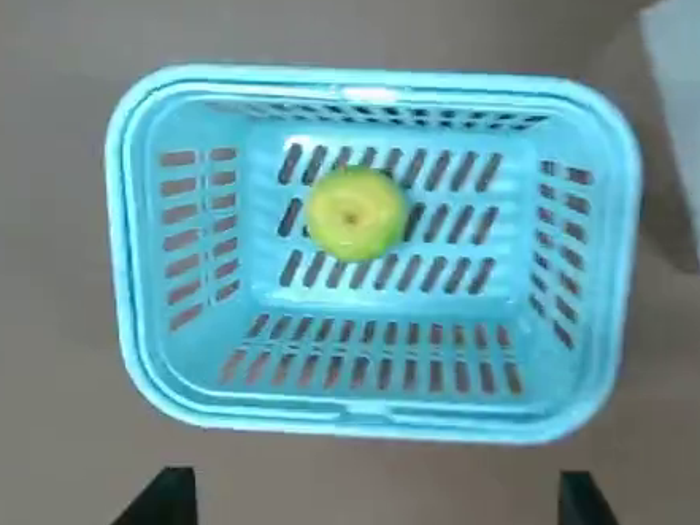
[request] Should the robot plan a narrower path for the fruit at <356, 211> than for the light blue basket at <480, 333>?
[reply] yes
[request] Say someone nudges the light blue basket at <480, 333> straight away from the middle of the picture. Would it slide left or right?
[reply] right
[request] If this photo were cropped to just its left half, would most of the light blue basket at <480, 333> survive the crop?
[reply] no
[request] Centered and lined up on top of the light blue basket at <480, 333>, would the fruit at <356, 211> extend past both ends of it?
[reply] no
